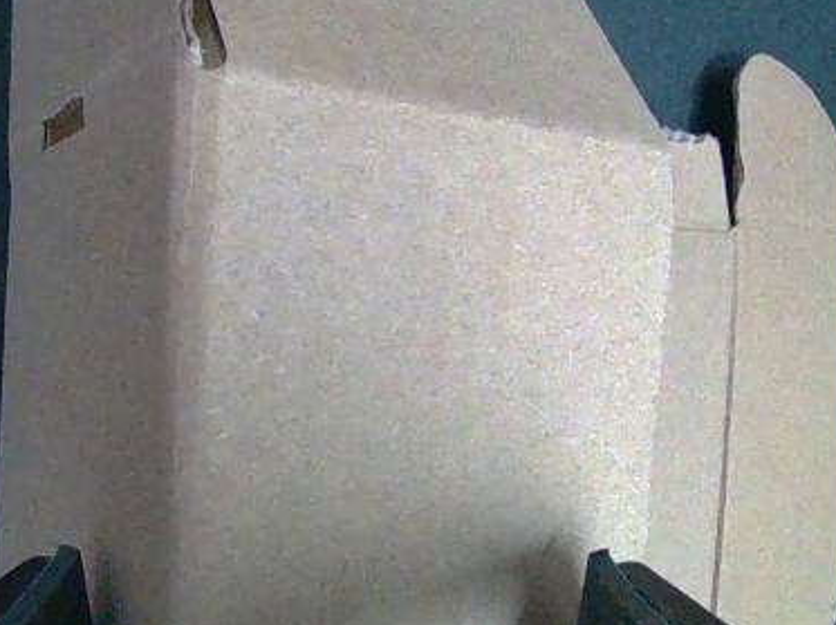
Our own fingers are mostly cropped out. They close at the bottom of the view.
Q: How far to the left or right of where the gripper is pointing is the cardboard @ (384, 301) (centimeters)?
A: 0.4 right
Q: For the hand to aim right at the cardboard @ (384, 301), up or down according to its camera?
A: up
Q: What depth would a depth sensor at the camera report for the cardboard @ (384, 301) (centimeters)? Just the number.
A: 7.9
